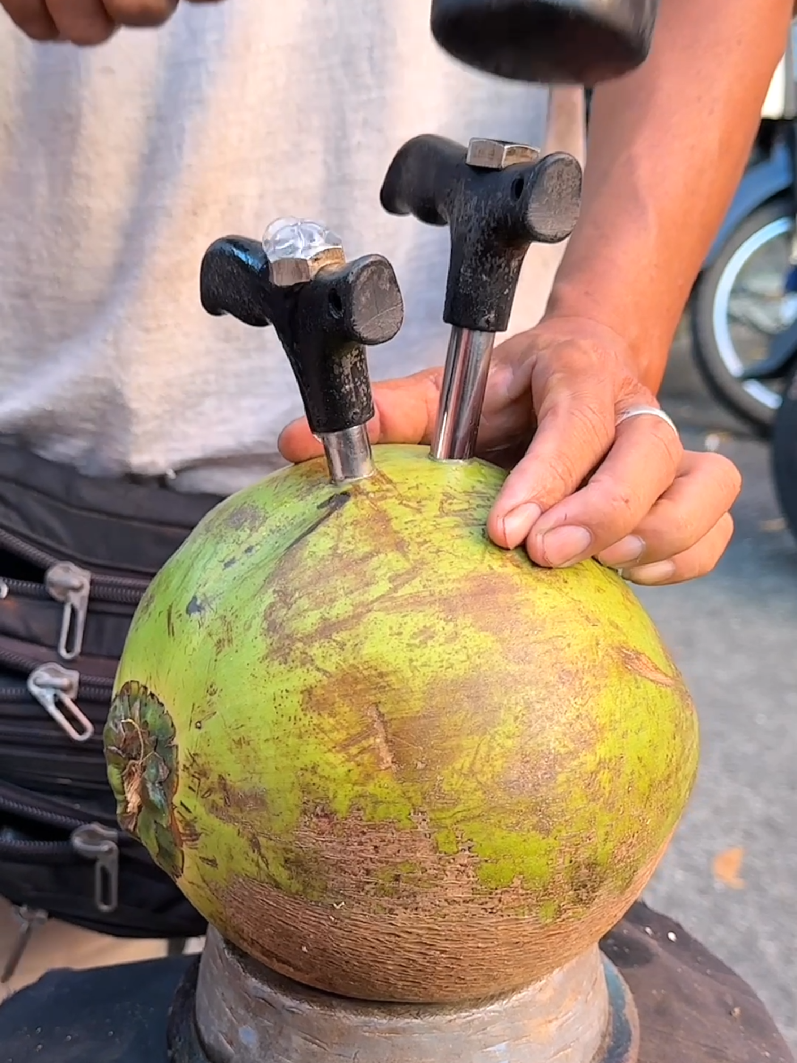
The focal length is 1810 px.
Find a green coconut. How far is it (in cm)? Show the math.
Location: (394, 735)
Opposite edges: (135, 616), (658, 859)
Span in pixels = sqrt((658 - 135)^2 + (859 - 616)^2) = 577 px
Actual span: about 18.0 cm
Distance = focal length * actual span / span in pixels = 1810 * 18.0 / 577 = 56.5 cm
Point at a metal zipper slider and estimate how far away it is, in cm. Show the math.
Location: (73, 605)
Opposite edges: (67, 561), (72, 660)
Span in pixels = sqrt((72 - 67)^2 + (660 - 561)^2) = 99 px
Actual span: about 4.2 cm
Distance = focal length * actual span / span in pixels = 1810 * 4.2 / 99 = 76.8 cm
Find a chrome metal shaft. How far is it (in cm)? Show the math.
Location: (462, 394)
Opposite edges: (450, 460), (473, 331)
Span in pixels = sqrt((473 - 450)^2 + (460 - 331)^2) = 131 px
Actual span: about 4.4 cm
Distance = focal length * actual span / span in pixels = 1810 * 4.4 / 131 = 60.8 cm
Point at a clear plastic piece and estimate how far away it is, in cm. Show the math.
Location: (297, 240)
Opposite edges: (262, 240), (340, 239)
Span in pixels = sqrt((340 - 262)^2 + (240 - 239)^2) = 78 px
Actual span: about 2.4 cm
Distance = focal length * actual span / span in pixels = 1810 * 2.4 / 78 = 55.7 cm
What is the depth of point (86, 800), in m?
0.797
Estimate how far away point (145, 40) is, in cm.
76.1
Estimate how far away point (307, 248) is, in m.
0.557
